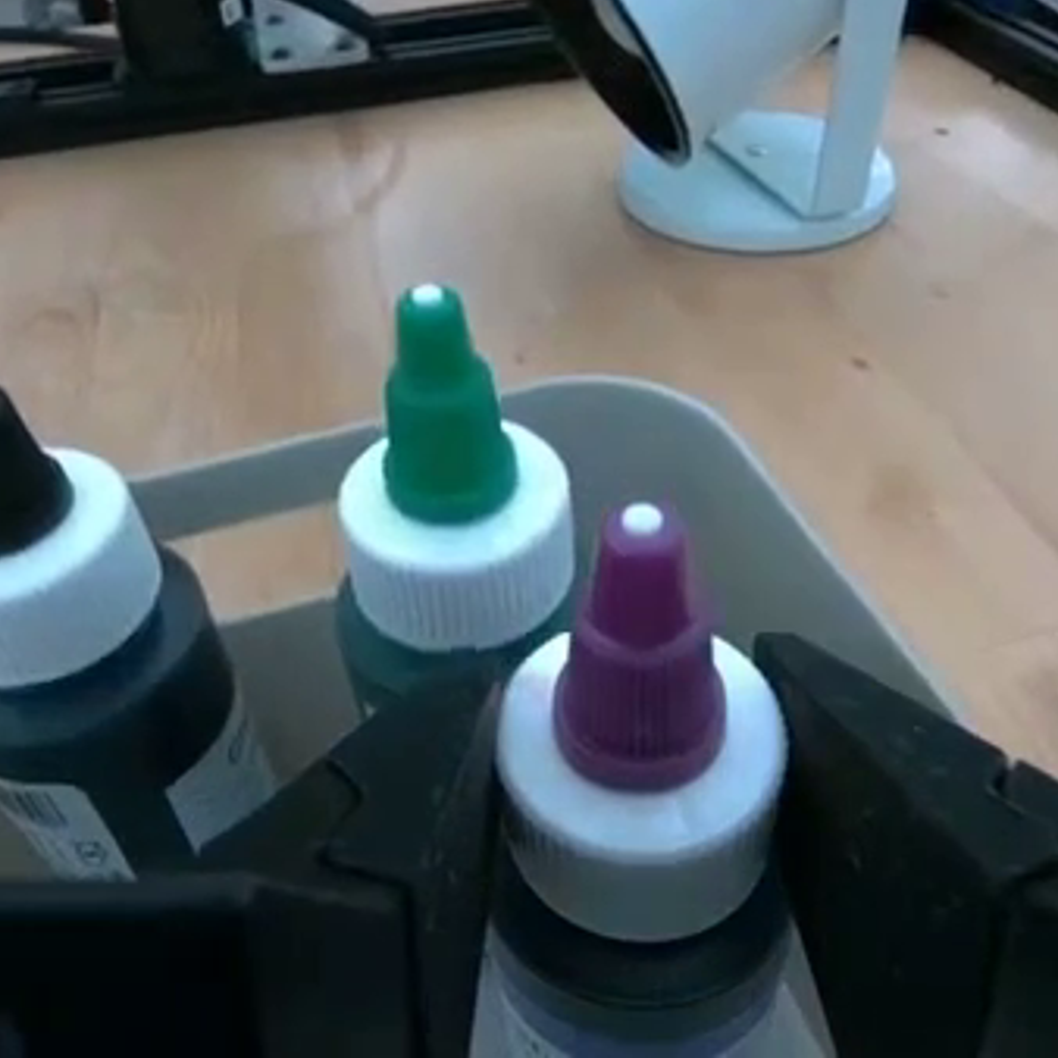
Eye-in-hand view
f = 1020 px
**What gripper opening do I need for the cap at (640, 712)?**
1.1 centimeters

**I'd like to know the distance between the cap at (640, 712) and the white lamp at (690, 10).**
25.4 centimeters

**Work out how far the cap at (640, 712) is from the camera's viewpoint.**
8.1 centimeters

